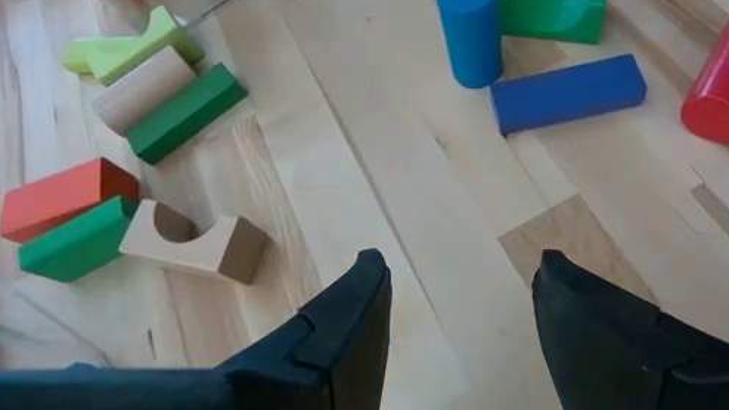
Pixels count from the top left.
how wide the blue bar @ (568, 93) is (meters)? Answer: 0.028 meters.
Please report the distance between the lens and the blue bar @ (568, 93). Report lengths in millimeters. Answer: 243 millimeters.
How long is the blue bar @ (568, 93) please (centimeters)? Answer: 7.5 centimeters.
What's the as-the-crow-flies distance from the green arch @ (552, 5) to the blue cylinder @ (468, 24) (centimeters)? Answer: 7.7 centimeters.
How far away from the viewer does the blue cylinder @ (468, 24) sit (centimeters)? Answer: 22.8 centimeters.
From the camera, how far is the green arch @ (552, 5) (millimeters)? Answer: 276 millimeters.
